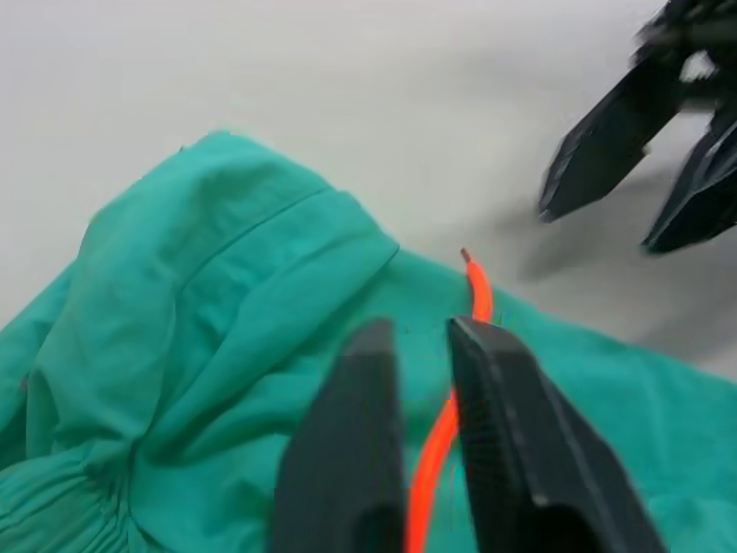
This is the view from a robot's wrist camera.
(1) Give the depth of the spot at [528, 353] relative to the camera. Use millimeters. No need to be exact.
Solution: 76
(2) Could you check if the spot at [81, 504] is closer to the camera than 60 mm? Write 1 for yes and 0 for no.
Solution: 0
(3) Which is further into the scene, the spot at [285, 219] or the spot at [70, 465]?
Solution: spot at [285, 219]
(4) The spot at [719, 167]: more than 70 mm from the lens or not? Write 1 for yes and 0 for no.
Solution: 1
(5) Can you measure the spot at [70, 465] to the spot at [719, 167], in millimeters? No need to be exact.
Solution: 191
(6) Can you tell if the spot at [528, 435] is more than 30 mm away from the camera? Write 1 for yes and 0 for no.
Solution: 1
